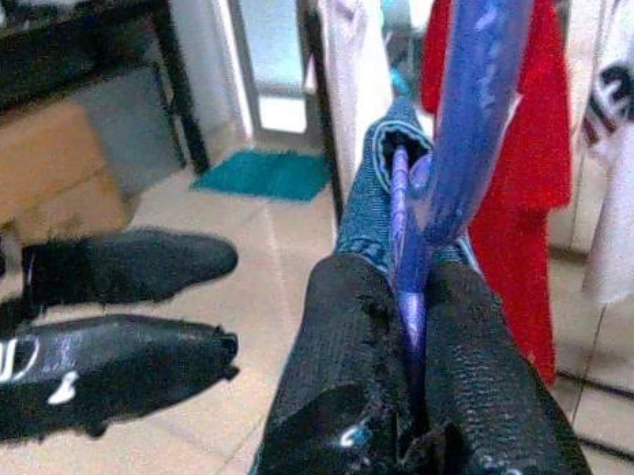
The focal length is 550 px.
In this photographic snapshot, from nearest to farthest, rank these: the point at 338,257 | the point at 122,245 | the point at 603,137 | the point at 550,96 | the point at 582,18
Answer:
the point at 338,257
the point at 122,245
the point at 550,96
the point at 603,137
the point at 582,18

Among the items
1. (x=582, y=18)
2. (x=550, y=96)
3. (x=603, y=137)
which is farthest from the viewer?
(x=582, y=18)

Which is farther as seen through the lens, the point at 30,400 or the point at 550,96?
the point at 550,96

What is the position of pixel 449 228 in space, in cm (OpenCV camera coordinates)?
(1.5, -0.1, 6.1)

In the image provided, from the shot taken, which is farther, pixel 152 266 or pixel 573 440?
pixel 152 266

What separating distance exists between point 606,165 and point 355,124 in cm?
37.4

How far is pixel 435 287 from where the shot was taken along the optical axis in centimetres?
7.7

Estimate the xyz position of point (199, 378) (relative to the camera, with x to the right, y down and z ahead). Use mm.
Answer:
(-31, 37, 148)

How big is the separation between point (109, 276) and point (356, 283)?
16.5cm

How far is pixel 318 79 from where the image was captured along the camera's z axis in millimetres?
894

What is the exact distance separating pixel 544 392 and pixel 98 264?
187 millimetres

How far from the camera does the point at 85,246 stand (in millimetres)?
215

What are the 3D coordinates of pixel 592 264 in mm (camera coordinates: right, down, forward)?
(416, 40, 816)

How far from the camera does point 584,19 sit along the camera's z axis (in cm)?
102.0

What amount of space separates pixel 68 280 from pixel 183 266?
0.138 ft

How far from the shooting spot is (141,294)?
0.22 m

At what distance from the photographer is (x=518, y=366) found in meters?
0.06

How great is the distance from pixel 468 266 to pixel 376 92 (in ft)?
2.22

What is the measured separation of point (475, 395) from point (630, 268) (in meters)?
0.84

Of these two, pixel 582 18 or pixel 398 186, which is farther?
pixel 582 18

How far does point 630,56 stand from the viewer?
2.257 ft

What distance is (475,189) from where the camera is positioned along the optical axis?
5.7cm

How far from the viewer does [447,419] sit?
60mm
